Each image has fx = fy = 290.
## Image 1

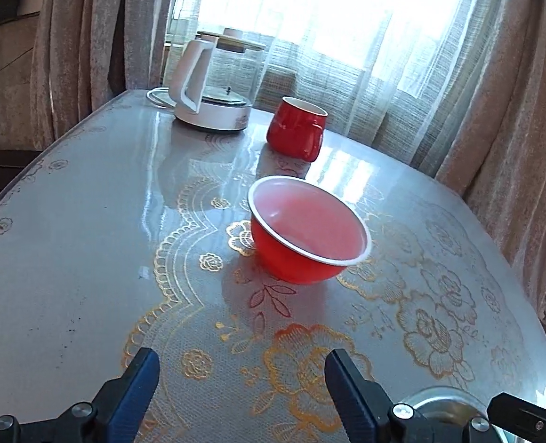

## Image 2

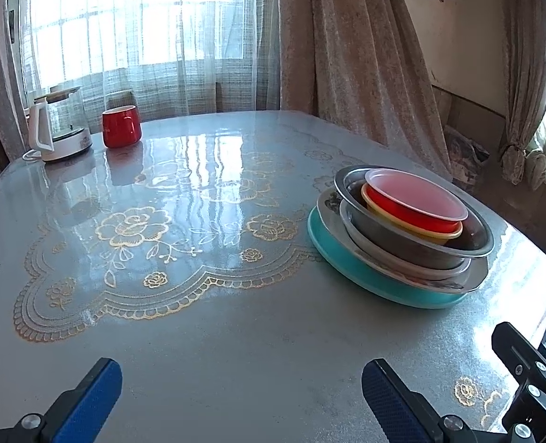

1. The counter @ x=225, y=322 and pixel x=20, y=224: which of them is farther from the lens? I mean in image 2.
pixel x=20, y=224
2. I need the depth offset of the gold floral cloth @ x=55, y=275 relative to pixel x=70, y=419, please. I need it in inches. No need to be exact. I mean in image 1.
5
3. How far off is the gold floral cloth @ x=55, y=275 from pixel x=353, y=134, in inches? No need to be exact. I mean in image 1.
39
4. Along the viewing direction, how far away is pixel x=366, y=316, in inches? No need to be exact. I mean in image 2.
9
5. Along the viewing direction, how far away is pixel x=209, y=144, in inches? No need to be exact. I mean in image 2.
23
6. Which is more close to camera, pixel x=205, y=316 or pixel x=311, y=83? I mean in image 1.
pixel x=205, y=316
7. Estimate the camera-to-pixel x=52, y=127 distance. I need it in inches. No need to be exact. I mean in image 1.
32
